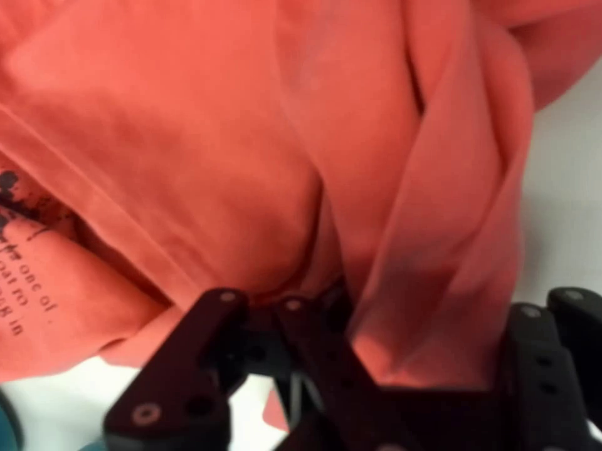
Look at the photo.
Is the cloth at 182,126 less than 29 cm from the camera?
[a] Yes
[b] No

[a] Yes

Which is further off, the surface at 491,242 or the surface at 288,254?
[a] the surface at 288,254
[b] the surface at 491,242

[a] the surface at 288,254

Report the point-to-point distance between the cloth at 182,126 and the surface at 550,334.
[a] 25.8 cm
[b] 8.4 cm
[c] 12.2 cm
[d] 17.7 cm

[c] 12.2 cm

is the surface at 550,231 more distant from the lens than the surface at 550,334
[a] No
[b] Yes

[b] Yes

